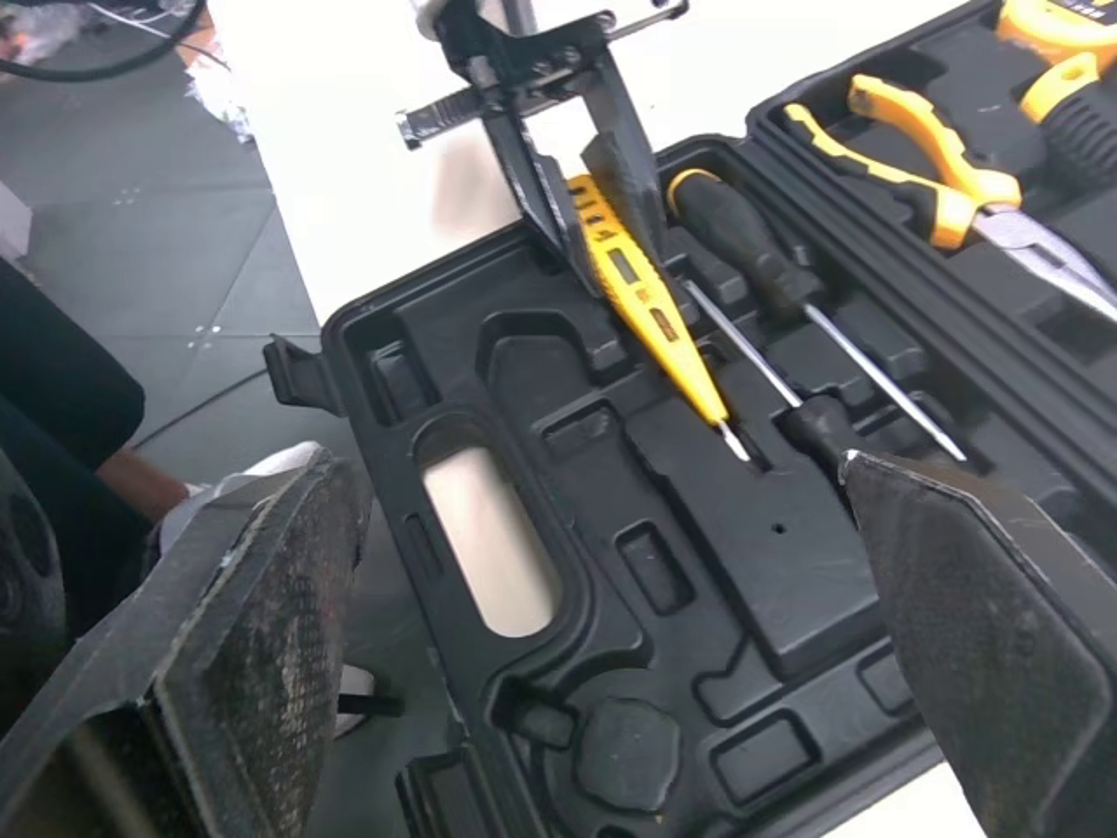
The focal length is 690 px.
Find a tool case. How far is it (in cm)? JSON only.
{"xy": [711, 688], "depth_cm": 19.0}
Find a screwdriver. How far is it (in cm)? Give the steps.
Location: (634, 287)
Edge pixels: (637, 335), (676, 309)
Span in pixels = sqrt((676 - 637)**2 + (335 - 309)**2) = 47 px
Actual span ~ 1.7 cm
Depth = focal length * actual span / span in pixels = 690 * 1.7 / 47 = 25.0 cm
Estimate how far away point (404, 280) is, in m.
0.281
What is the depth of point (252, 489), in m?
0.078
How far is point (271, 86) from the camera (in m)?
0.453
